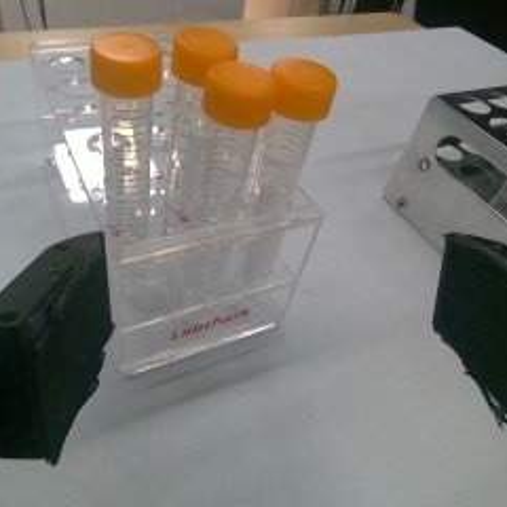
Would shoving the orange cap at (x=125, y=53) rightward bring it closer to the middle of the picture? Answer: yes
Splitting the photo down the middle, which half would be safe to throw away if the orange cap at (x=125, y=53) is needed, left or right? Answer: right
